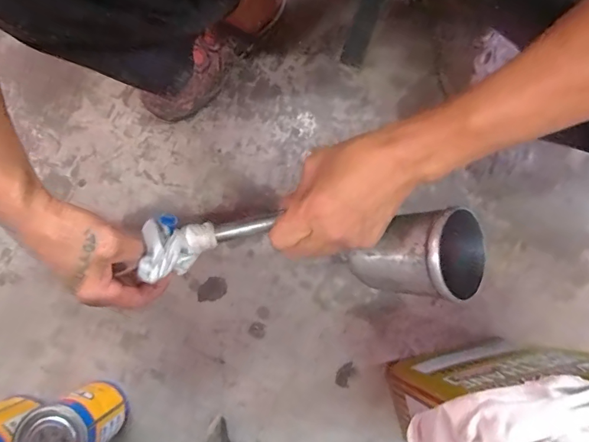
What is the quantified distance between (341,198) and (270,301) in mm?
257

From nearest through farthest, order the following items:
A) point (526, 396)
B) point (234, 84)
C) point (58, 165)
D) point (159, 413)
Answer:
point (526, 396) → point (159, 413) → point (58, 165) → point (234, 84)

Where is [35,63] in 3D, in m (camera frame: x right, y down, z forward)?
(-0.376, -0.229, 0.549)

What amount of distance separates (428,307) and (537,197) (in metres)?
0.228

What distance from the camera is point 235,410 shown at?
49.7 cm

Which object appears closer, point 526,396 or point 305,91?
point 526,396

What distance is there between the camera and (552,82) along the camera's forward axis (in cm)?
28.7

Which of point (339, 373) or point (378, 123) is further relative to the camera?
point (378, 123)

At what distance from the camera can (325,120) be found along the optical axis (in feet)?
1.960

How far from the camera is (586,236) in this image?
0.595 m

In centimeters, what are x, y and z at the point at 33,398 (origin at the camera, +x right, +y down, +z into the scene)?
(-32.6, 22.2, 47.2)

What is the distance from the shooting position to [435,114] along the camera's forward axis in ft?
1.020

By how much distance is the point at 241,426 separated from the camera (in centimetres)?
49.4

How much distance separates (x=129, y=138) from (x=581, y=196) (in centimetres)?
64.8

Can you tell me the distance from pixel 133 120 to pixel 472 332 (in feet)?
1.804

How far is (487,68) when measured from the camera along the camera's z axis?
1.908 feet

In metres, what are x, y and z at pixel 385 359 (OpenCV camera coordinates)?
(0.117, 0.181, 0.536)

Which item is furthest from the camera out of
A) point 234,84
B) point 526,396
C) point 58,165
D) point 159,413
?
point 234,84

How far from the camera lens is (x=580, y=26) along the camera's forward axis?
0.911 feet

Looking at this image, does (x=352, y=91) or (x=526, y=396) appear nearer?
(x=526, y=396)

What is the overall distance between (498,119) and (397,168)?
0.249ft

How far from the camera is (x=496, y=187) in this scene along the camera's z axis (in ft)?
1.918

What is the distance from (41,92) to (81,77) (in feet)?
0.197
